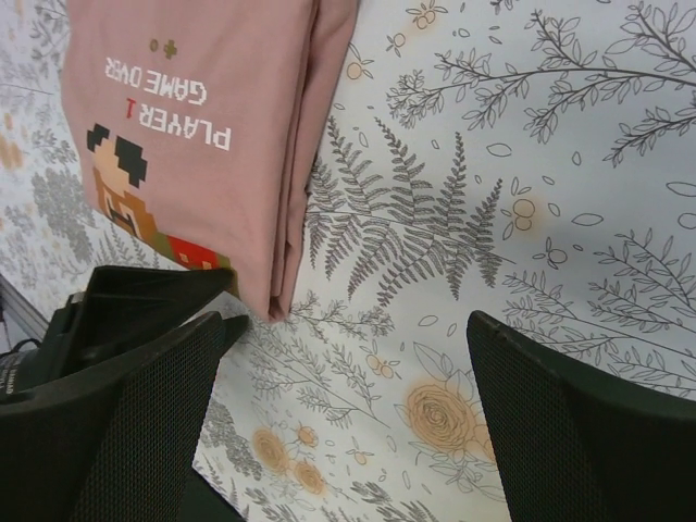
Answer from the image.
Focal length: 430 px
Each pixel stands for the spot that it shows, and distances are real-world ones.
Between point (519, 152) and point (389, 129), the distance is 6.3 cm.
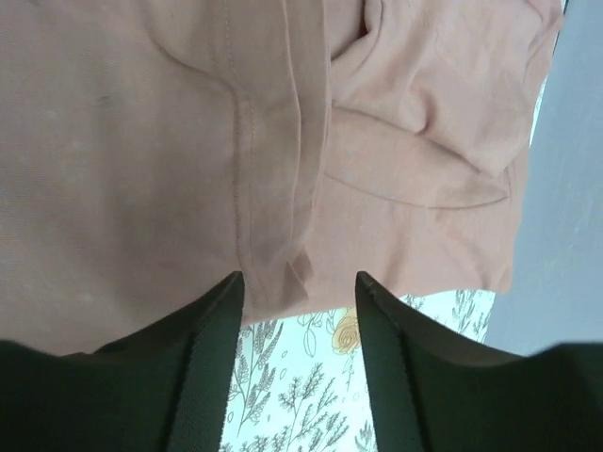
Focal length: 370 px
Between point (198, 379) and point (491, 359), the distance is 6.1 cm.
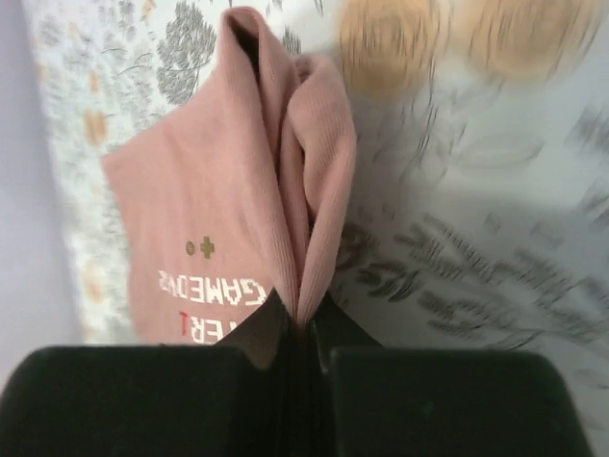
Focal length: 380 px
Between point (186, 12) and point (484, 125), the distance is 17.0 cm.
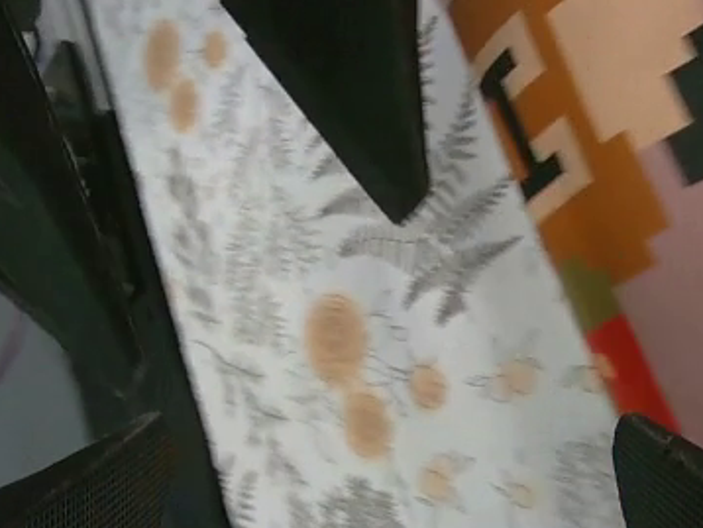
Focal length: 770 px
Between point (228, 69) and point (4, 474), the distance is 41.2 cm.
